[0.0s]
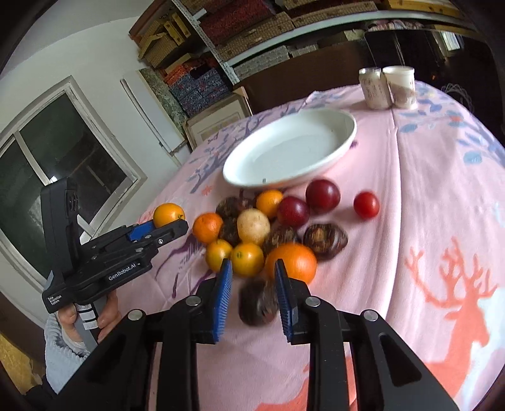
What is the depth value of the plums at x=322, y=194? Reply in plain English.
The camera is 199 mm from the plums at x=322, y=194.
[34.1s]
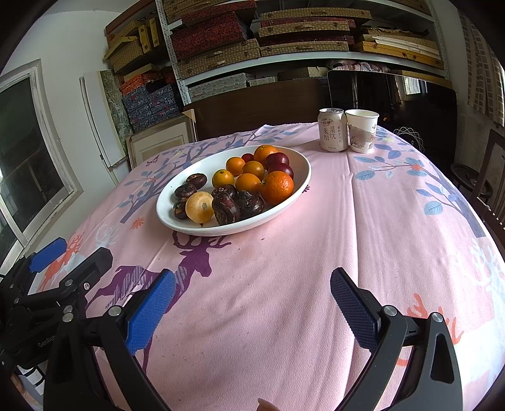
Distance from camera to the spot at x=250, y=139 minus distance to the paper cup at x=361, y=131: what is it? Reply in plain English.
Around 197 mm deeper.
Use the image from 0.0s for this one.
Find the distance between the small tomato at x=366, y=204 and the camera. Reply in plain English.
168 mm from the camera.
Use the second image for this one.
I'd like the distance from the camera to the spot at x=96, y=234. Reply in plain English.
Maybe 322 mm.
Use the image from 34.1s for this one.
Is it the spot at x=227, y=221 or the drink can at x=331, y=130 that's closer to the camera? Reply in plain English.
The spot at x=227, y=221 sits closer.
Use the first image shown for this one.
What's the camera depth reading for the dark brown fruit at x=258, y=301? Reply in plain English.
145 mm.
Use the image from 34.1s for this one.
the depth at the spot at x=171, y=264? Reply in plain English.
I'd say 227 mm.
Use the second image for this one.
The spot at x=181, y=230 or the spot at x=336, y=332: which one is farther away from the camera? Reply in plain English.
Looks like the spot at x=181, y=230.
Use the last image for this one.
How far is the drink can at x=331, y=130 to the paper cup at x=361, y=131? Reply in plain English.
Roughly 63 mm in a straight line.
